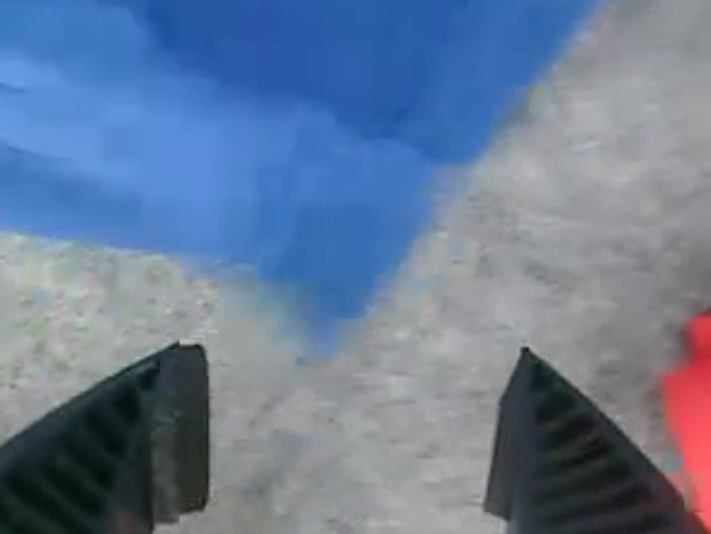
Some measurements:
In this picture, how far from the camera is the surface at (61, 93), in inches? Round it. It's roughly 8 inches from the lens.
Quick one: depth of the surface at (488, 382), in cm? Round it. Looks like 23 centimeters.
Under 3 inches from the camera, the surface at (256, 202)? No
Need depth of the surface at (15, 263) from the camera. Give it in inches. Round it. About 8 inches from the camera.
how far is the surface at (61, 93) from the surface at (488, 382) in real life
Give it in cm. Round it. roughly 10 centimeters
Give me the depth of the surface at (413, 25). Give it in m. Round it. 0.19 meters, roughly.
